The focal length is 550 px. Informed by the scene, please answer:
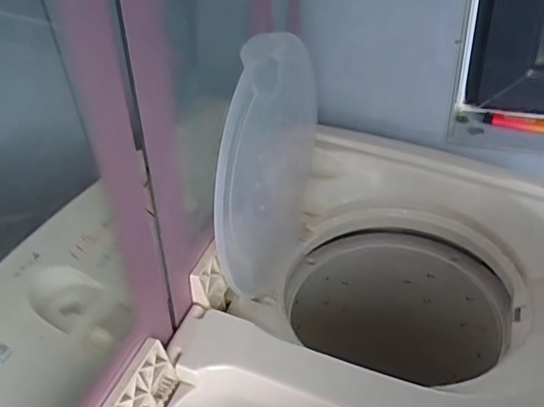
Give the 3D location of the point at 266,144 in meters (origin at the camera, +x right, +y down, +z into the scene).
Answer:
(-0.005, -0.056, 0.522)

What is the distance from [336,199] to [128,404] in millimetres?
381

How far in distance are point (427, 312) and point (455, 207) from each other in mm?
185

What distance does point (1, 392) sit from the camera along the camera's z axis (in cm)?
39.1

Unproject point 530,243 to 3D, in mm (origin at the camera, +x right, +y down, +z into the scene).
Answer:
(288, 44, 611)

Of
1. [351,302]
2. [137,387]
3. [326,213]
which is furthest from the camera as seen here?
[351,302]

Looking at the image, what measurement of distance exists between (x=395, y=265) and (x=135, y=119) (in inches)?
20.63

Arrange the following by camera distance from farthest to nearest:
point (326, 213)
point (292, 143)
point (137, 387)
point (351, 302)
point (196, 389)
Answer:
1. point (351, 302)
2. point (326, 213)
3. point (292, 143)
4. point (196, 389)
5. point (137, 387)

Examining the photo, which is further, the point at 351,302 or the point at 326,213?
the point at 351,302

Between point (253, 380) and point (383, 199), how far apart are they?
0.328 m

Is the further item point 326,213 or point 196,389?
point 326,213

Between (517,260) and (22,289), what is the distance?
1.635ft

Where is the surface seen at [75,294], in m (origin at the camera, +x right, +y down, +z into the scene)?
(-0.167, 0.077, 0.466)

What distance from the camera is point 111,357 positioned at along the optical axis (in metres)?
0.429

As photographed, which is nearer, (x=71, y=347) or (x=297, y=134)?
(x=71, y=347)

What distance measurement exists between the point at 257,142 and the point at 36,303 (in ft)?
0.755

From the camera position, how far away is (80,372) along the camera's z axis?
1.375 ft

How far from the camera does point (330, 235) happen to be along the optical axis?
698mm

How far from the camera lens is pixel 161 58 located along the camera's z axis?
0.831 meters

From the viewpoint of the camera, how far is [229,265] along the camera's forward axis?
478 mm

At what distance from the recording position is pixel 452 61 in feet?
2.337

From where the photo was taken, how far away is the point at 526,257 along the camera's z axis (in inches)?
23.57

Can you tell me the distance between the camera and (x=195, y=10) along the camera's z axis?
75.3cm
